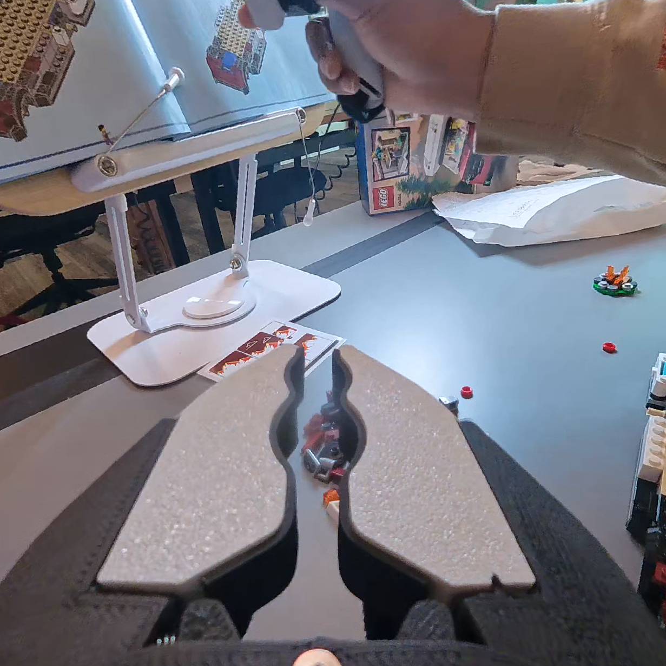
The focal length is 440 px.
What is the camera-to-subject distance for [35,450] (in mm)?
290

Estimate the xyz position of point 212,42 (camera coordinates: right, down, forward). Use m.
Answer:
(-0.091, -0.211, 0.347)

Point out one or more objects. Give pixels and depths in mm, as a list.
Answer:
- grey table (503, 310): 391 mm

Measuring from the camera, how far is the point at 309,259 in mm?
549

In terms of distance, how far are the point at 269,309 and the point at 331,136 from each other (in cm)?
186.3

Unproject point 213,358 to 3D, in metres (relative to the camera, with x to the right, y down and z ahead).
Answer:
(-0.103, 0.025, 0.367)

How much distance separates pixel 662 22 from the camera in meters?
0.258

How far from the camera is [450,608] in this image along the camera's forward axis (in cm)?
5.9

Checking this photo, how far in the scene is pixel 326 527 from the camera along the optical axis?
216 millimetres

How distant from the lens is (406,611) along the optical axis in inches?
2.58

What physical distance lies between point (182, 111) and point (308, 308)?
0.188 m

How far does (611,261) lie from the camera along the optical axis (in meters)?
0.455

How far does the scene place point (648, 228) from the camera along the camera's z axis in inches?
20.21
